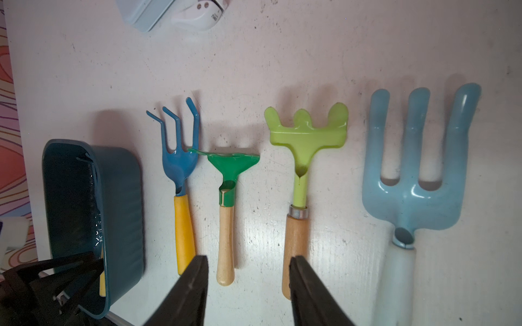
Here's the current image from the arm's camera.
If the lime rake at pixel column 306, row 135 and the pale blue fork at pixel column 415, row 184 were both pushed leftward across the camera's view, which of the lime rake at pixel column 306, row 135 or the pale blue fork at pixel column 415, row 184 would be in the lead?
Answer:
the lime rake
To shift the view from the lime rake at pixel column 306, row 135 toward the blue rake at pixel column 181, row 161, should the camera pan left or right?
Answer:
left
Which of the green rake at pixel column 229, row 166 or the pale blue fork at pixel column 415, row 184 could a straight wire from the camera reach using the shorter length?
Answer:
the pale blue fork
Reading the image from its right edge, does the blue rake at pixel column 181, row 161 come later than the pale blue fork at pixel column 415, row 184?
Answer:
yes
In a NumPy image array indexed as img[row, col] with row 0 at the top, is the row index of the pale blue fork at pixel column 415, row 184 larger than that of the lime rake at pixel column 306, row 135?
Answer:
yes
